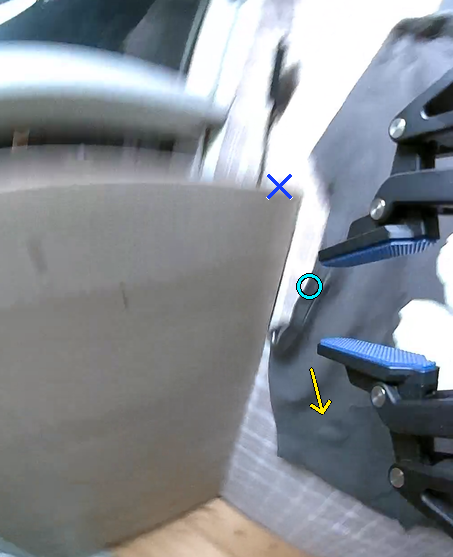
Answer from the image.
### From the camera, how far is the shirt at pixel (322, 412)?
approx. 24.7 centimeters

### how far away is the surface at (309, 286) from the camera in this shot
approx. 23.4 centimeters

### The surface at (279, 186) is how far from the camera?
approx. 23.1 centimeters

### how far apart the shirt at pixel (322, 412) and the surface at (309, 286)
approx. 13.3 centimeters

